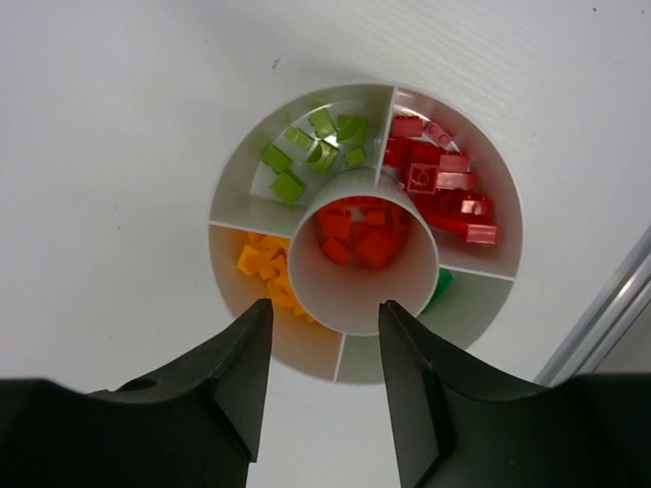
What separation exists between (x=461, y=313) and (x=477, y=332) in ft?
0.06

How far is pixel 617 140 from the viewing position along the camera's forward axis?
0.820 ft

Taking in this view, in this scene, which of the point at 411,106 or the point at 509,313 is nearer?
the point at 411,106

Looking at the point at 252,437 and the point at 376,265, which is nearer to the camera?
the point at 252,437

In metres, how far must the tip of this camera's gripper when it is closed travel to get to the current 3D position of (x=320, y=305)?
0.03

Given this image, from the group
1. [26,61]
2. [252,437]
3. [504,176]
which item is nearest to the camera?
[252,437]

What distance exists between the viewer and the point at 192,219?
28.3 cm

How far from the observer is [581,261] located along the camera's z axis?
0.901ft

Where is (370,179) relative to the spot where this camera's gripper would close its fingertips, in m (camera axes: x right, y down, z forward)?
(0.020, -0.054, 0.039)

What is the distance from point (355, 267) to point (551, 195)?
141mm

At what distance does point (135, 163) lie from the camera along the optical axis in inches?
10.77

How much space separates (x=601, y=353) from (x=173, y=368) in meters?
0.32

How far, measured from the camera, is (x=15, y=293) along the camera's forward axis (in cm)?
31.0

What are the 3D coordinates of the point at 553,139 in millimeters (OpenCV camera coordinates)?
(141, -70, 252)

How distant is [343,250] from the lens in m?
0.24

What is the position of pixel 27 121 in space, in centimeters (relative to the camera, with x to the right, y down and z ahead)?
(-20.8, -8.7, 27.0)

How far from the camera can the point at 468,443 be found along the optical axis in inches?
2.17

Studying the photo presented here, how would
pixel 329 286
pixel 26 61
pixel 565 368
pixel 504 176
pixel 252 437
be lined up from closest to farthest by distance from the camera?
pixel 252 437, pixel 504 176, pixel 329 286, pixel 26 61, pixel 565 368

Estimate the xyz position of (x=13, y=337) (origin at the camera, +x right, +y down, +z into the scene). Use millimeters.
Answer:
(-260, 72, 322)

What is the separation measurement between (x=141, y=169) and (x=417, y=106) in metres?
0.19

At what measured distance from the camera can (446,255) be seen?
0.20m

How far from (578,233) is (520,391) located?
0.896ft

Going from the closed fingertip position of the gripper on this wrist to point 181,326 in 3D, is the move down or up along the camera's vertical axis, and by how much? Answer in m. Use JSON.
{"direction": "down", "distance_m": 0.039}

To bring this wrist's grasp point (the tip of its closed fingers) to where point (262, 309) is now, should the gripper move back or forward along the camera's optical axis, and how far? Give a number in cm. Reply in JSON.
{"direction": "back", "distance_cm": 2.1}

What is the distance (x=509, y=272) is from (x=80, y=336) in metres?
0.32

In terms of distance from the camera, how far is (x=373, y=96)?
0.20m

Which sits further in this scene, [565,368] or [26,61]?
[565,368]
